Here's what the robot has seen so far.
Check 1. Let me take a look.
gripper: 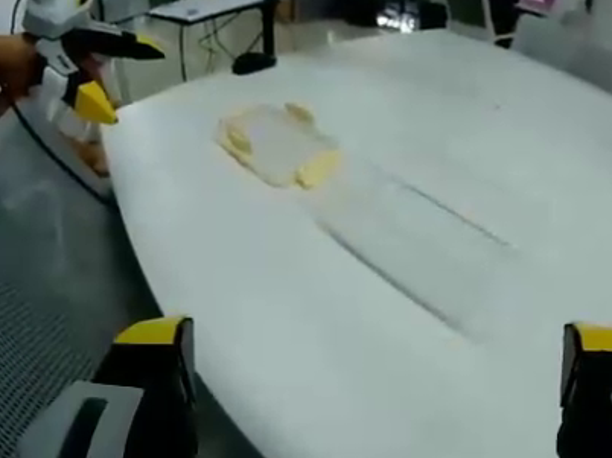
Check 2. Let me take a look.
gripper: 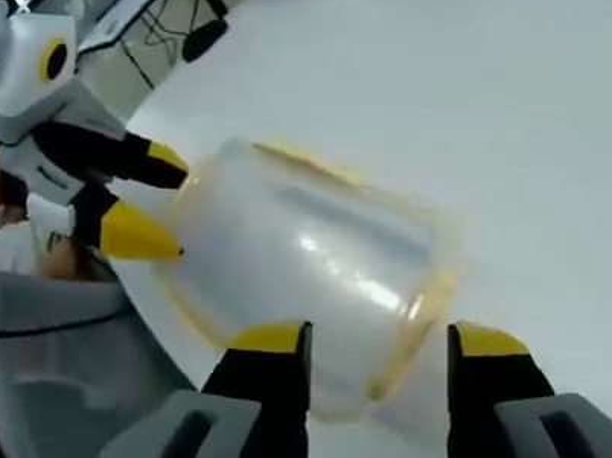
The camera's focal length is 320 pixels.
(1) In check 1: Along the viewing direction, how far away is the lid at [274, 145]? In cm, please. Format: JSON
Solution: {"answer_cm": 39.8}
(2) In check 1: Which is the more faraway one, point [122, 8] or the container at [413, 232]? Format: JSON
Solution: {"answer": "point [122, 8]"}
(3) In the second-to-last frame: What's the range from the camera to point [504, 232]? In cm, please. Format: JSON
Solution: {"answer_cm": 27.5}
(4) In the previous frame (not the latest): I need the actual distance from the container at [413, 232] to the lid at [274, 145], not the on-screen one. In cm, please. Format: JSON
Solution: {"answer_cm": 20.9}
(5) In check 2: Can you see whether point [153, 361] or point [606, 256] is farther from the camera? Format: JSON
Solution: {"answer": "point [153, 361]"}
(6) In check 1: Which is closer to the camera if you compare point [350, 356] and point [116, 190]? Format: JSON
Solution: {"answer": "point [350, 356]"}
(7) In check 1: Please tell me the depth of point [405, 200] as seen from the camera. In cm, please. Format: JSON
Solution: {"answer_cm": 31.8}
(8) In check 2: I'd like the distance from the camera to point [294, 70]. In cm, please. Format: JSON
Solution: {"answer_cm": 33.4}
